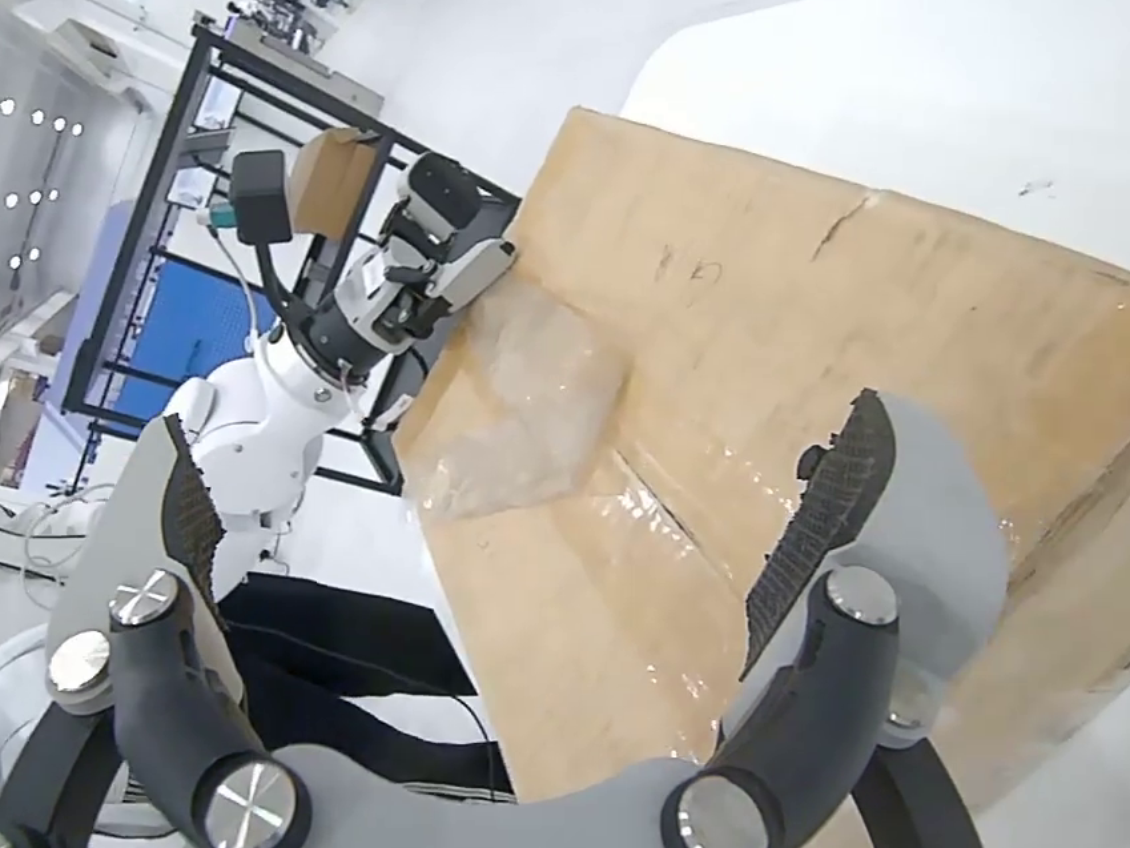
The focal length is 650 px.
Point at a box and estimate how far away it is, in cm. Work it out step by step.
Position in the image: (330, 173)
Opposite edges: (308, 232), (348, 128)
Size in the image = √((348 - 308)² + (232 - 128)²) = 111 px
Real size ≈ 21.1 cm
Depth = focal length · real size / size in the image = 650 · 21.1 / 111 = 123.6 cm
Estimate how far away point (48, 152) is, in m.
4.717
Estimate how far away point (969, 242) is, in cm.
15.7
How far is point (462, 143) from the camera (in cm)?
306.3
